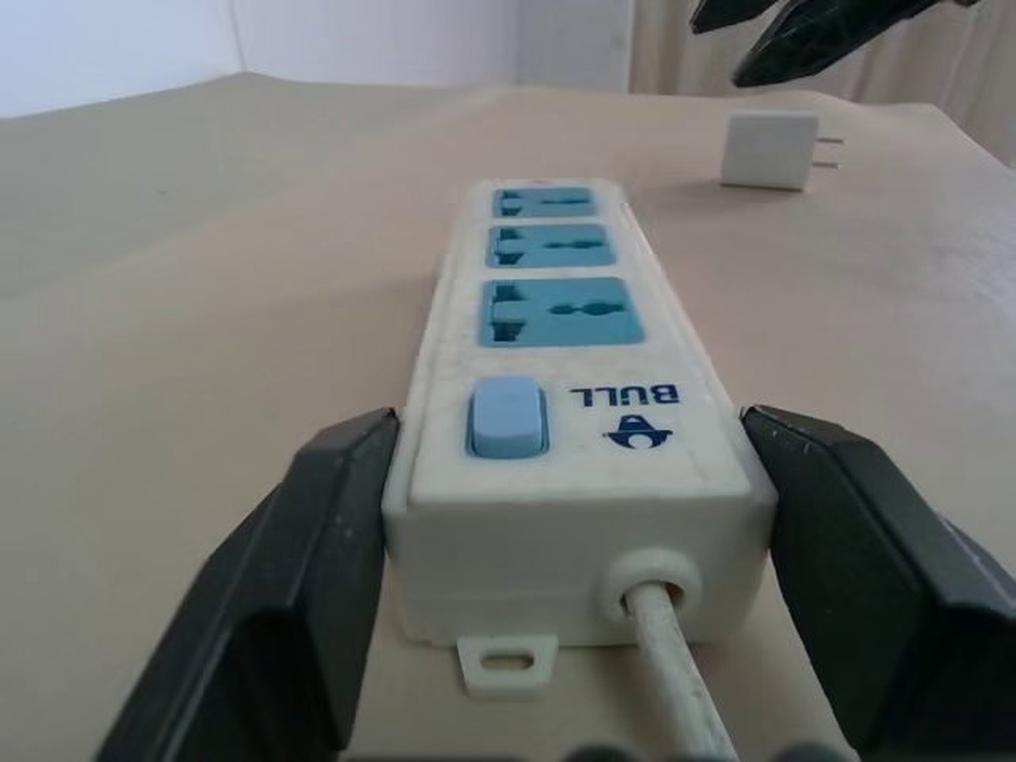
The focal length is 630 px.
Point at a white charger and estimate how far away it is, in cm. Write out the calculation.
Pixel: (767, 150)
Endpoints: (726, 145), (811, 152)
Size in the image = sqrt((811 - 726)**2 + (152 - 145)**2) = 85 px
Physical size ~ 4.3 cm
Depth = focal length * physical size / size in the image = 630 * 4.3 / 85 = 31.9 cm
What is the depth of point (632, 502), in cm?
8.6
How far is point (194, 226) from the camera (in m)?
0.302
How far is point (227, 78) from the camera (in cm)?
74.4
